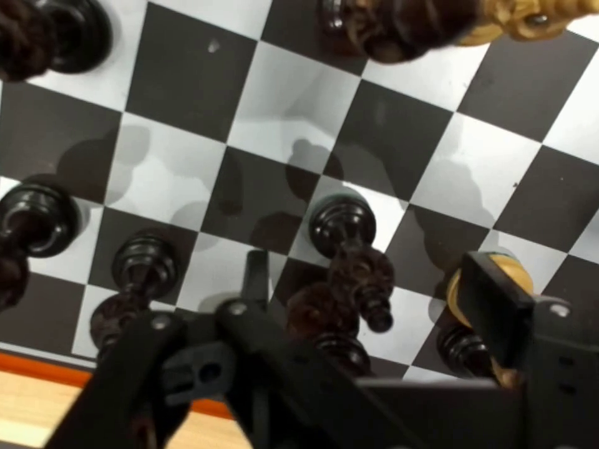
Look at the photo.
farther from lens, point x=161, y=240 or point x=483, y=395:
point x=161, y=240
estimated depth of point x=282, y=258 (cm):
20.0
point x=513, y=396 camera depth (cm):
9.3
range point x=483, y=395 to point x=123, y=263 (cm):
14.2
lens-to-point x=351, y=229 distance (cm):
18.2
